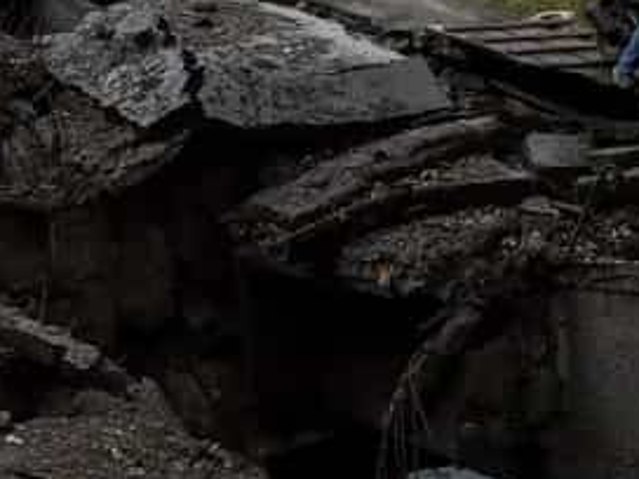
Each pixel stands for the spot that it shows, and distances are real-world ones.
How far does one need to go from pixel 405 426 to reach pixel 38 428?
7.48ft

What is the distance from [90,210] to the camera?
257 inches

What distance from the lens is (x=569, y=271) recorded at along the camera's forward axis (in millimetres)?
5273

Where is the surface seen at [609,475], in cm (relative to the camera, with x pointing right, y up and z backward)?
(117, -96, -542)

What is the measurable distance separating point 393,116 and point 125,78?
1.49 m

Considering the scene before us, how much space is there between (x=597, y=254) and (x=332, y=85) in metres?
1.99

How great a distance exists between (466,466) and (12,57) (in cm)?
379

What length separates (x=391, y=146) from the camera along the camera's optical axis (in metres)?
6.32

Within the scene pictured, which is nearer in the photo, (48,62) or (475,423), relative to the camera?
(475,423)

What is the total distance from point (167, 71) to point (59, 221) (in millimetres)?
1018

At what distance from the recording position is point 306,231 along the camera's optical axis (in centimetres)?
587

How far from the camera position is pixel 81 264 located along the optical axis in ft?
21.4

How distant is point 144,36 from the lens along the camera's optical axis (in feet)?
24.1

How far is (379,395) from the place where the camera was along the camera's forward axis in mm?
6496

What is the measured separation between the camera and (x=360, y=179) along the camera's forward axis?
239 inches

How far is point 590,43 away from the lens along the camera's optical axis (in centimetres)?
809

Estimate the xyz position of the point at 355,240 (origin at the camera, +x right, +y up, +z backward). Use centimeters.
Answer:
(16, -1, -580)

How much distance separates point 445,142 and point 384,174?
0.39 meters

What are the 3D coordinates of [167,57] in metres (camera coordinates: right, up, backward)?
(-0.82, 0.99, -6.96)
